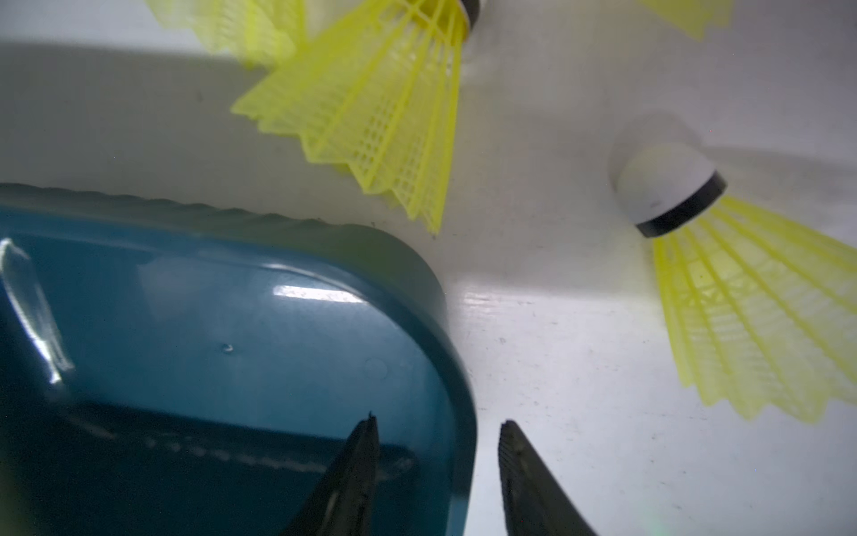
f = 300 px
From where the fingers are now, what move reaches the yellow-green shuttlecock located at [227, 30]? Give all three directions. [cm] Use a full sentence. To land the fingertips on the yellow-green shuttlecock located at [227, 30], translate the gripper 7.1 cm left, 11.0 cm up and 6.5 cm forward.
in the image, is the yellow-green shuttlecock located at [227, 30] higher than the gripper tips Yes.
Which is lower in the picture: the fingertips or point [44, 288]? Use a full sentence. The fingertips are lower in the picture.
